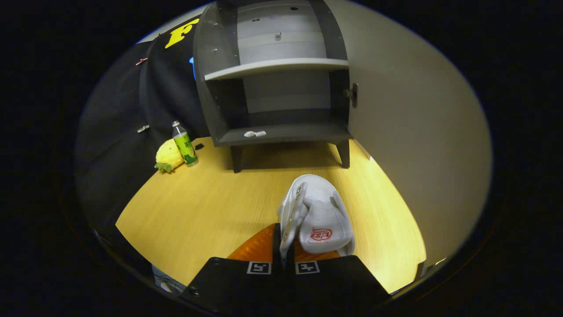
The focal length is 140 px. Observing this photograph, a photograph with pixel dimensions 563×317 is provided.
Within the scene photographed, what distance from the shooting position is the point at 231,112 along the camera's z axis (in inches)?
15.59

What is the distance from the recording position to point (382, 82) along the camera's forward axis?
13.3 cm

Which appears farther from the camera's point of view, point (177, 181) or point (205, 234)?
point (177, 181)

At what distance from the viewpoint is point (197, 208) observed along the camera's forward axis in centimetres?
29.9

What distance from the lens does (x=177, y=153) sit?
0.434 m

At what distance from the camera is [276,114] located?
1.602 ft

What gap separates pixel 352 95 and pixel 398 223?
31.8 centimetres

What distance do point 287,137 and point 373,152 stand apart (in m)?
0.179

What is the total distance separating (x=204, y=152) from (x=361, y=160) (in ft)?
1.998

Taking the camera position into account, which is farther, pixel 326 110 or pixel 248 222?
pixel 326 110

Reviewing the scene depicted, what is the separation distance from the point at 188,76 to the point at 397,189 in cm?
91.3

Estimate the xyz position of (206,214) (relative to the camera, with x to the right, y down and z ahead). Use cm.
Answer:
(-18.4, 13.5, 28.3)

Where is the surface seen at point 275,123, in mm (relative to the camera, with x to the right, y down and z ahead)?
(-28, -131, 393)

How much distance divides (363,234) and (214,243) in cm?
28.2

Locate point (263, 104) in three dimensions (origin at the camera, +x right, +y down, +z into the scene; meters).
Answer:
(-0.088, -0.280, 0.539)

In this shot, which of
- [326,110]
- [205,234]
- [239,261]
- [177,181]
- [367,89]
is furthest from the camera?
[326,110]

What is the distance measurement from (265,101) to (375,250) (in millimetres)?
634

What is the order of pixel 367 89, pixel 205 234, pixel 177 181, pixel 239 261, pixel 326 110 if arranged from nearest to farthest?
pixel 239 261
pixel 367 89
pixel 205 234
pixel 177 181
pixel 326 110

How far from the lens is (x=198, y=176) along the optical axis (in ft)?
1.367

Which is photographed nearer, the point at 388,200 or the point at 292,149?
the point at 388,200

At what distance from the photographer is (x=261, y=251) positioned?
0.087 m

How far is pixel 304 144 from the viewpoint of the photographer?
52.4cm

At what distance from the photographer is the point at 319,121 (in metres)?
0.377
